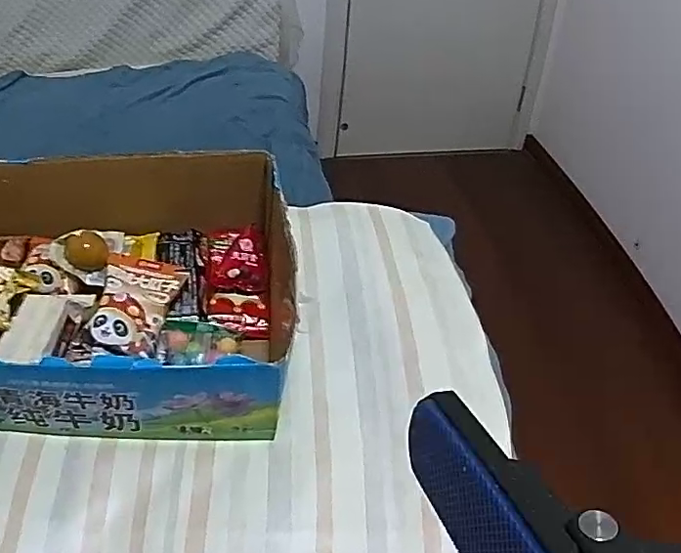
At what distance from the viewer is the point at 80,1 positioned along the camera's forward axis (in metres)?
1.508

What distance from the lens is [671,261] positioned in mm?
1746

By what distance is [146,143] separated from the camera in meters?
1.354

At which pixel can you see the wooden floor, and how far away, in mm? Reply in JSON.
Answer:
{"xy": [605, 292], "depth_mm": 1859}

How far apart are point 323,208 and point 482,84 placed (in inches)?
68.59

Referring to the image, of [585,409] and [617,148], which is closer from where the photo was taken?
[585,409]

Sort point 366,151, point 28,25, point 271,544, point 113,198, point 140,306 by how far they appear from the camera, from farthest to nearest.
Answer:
point 366,151, point 28,25, point 113,198, point 140,306, point 271,544

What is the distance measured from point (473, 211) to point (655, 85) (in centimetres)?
78.0

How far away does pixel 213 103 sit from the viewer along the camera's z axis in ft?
4.905

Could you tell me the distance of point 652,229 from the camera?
1818 millimetres

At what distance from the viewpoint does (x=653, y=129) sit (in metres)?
1.733

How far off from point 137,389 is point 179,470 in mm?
86

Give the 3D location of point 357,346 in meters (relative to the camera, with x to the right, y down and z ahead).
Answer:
(0.016, 0.063, 0.553)

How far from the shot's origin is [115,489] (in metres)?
0.433

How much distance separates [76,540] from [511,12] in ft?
7.094

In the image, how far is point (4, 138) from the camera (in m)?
1.315

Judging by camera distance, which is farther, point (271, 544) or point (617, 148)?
point (617, 148)

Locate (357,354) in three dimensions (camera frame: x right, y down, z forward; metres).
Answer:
(0.017, 0.070, 0.546)
